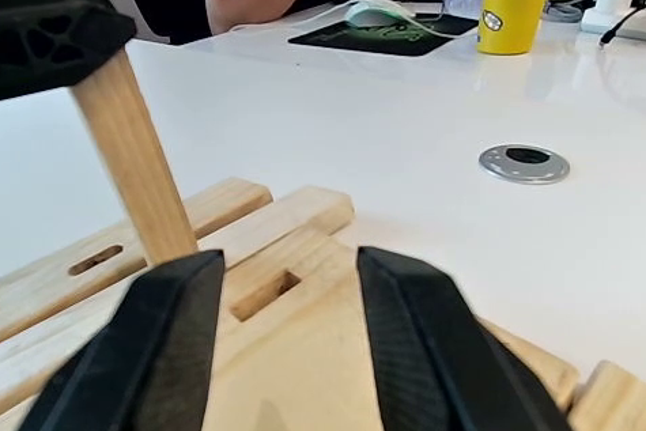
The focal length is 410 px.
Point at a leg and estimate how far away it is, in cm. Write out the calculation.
Position in the image: (133, 166)
Edge pixels: (106, 170), (162, 149)
Size in pixels = sqrt((162 - 106)**2 + (170 - 149)**2) = 60 px
Physical size ~ 2.3 cm
Depth = focal length * physical size / size in pixels = 410 * 2.3 / 60 = 15.7 cm
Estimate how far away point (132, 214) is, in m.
0.17
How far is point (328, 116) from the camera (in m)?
0.40
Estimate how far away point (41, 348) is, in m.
0.17
